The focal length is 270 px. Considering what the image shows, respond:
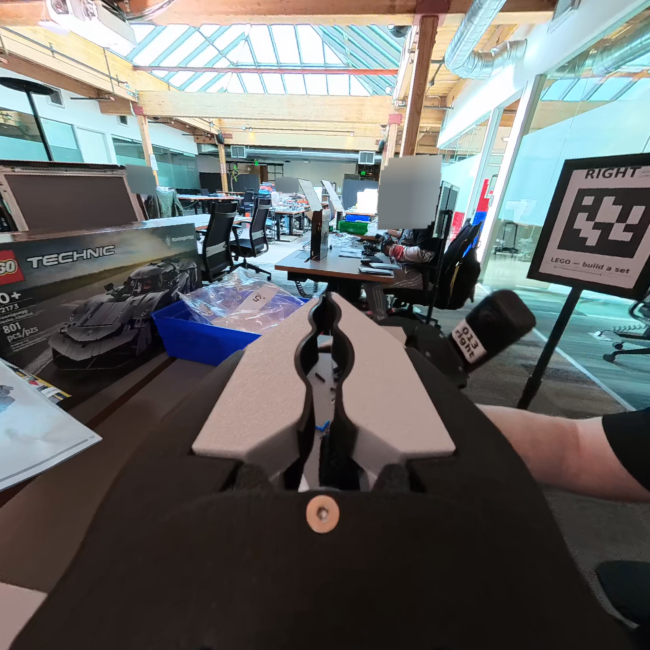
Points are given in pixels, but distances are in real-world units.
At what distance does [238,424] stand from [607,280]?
0.967m

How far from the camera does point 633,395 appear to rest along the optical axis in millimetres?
1816

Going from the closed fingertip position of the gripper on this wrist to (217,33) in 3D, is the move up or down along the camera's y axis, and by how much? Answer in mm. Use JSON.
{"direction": "up", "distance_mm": 5134}

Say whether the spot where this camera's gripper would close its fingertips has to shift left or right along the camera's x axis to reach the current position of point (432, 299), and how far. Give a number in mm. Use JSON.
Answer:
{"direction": "right", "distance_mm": 723}

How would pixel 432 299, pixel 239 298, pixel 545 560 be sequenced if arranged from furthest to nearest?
pixel 432 299, pixel 239 298, pixel 545 560

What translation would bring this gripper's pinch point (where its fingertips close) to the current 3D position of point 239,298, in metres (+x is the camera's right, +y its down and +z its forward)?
(-0.193, -0.044, 0.462)

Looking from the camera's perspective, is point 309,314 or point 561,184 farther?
point 561,184

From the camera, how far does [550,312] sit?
3.149m

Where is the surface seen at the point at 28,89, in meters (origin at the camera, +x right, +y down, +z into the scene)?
(-2.902, -2.303, 2.668)

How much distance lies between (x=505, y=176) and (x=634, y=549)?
385.9cm

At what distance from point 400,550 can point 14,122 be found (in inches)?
301.84

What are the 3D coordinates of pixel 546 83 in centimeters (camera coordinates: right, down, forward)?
(240.8, -262.1, 295.9)

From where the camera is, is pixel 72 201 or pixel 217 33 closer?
pixel 72 201

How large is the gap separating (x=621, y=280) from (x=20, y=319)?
1170mm

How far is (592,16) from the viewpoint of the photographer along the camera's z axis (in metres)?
2.317

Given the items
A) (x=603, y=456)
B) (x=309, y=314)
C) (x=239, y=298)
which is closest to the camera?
(x=309, y=314)

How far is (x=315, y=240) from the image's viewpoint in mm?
1884

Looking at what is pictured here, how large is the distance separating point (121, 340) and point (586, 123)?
364.6 centimetres

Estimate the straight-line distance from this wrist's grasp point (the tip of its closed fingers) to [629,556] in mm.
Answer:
1575

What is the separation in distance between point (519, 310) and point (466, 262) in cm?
209.3

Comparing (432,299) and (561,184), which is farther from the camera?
(432,299)

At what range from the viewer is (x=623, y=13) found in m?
2.016

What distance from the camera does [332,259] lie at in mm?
2003

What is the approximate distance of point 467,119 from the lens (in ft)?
16.328

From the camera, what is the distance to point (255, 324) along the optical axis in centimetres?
57.2

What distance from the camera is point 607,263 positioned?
26.72 inches

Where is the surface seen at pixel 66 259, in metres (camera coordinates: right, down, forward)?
(-0.376, -0.096, 0.396)
